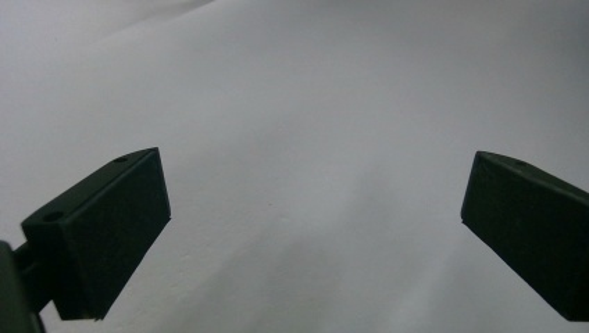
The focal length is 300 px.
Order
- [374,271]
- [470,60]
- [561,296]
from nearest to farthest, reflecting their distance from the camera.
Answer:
1. [561,296]
2. [374,271]
3. [470,60]

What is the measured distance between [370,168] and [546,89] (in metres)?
0.140

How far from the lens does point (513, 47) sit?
221 mm

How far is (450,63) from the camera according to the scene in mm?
211

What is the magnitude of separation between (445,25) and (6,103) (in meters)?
0.312

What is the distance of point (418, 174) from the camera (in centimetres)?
16.1

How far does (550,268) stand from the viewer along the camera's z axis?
0.206 ft

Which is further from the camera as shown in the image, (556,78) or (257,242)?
(556,78)

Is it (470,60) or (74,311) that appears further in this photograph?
(470,60)

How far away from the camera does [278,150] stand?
6.65 inches

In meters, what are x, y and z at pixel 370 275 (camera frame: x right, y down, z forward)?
(0.033, 0.048, 0.132)

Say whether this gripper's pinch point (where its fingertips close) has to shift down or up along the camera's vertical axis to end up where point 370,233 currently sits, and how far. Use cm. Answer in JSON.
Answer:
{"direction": "down", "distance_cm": 3.0}

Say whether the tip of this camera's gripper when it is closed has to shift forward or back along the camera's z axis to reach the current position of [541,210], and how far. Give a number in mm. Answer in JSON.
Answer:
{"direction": "back", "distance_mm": 47}

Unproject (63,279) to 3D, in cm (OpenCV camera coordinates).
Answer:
(-4.6, 2.2, 5.9)

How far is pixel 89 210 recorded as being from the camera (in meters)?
0.062

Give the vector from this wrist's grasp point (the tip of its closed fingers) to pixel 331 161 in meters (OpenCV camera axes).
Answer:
(0.010, -0.005, 0.053)

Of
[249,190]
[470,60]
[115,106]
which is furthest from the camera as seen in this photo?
[470,60]

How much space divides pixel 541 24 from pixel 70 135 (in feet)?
1.134

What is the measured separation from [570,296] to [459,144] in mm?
124

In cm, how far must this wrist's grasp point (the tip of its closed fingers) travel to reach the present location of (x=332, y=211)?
4.3

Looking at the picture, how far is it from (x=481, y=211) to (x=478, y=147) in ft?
0.352

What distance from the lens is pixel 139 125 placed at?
17.9 centimetres

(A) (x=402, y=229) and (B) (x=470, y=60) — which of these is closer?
(A) (x=402, y=229)

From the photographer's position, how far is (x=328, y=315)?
12.3 centimetres

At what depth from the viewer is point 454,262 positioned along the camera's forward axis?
0.444 ft

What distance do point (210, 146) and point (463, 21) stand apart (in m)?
0.221

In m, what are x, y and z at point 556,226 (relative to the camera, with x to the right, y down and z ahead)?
(0.054, 0.012, 0.061)
